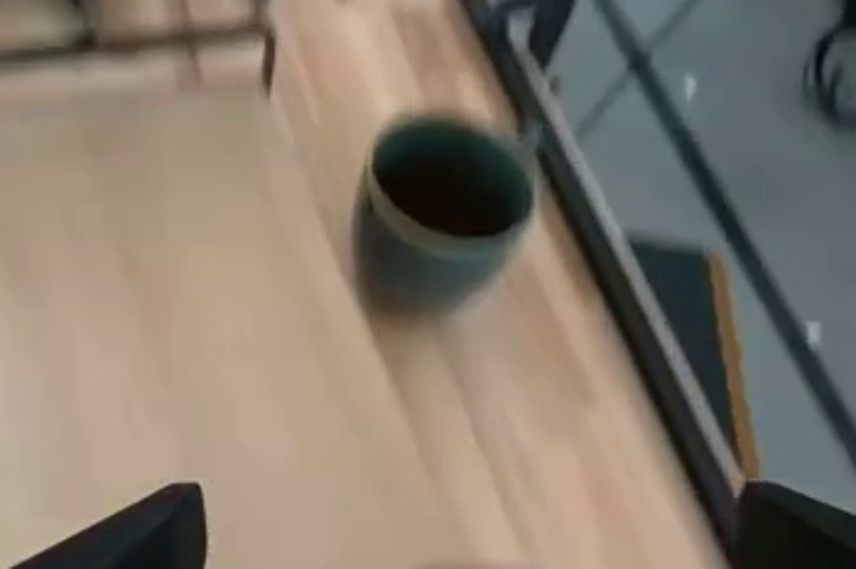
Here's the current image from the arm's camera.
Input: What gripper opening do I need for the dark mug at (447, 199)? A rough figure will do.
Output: 101 millimetres
